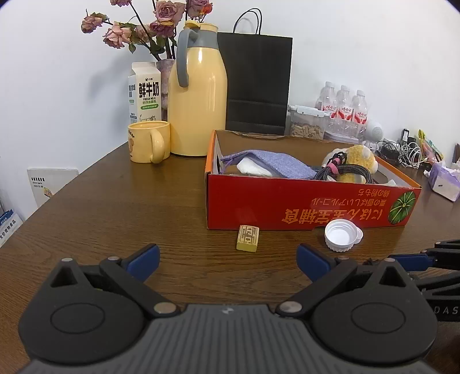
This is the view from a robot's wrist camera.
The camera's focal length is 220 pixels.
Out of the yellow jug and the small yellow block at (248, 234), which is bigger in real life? yellow jug
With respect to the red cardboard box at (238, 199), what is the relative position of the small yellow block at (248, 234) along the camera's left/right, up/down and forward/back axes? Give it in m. 0.010 to the right / 0.038 down / 0.001 forward
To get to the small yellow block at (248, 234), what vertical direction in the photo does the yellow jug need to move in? down
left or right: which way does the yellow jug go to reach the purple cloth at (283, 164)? right
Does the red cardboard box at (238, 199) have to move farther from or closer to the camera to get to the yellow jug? farther
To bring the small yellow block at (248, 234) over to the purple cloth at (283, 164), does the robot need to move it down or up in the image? up
